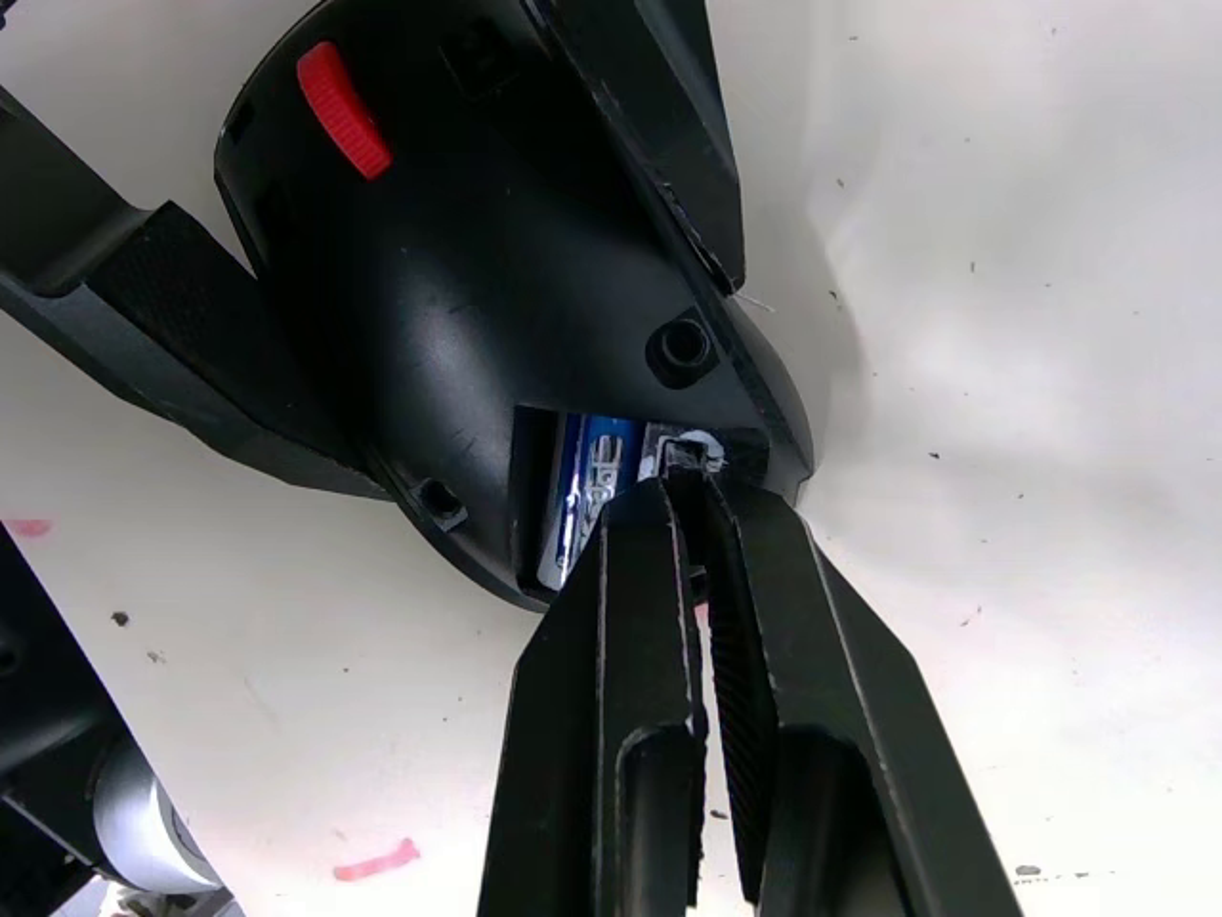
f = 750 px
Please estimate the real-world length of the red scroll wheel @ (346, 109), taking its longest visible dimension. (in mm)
approx. 18 mm

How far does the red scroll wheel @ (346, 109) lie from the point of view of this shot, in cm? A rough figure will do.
approx. 10 cm

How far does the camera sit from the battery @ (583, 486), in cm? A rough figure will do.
approx. 11 cm

